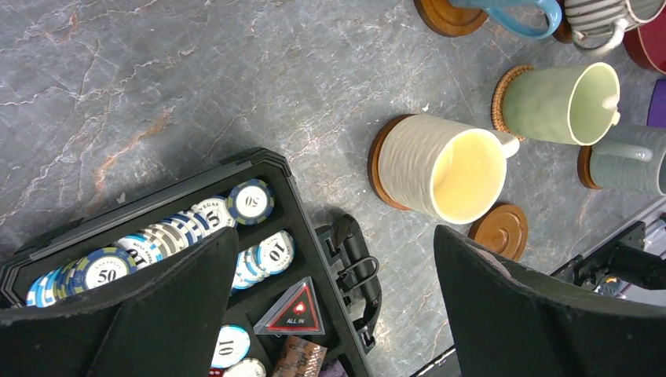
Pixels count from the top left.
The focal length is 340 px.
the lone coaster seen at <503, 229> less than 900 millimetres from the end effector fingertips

Yes

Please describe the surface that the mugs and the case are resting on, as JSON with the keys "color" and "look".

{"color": "grey", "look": "marble-like with veins"}

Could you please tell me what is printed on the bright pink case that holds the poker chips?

The poker chip case is black, not pink.

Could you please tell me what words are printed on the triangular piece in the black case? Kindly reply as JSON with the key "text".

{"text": "ALL IN"}

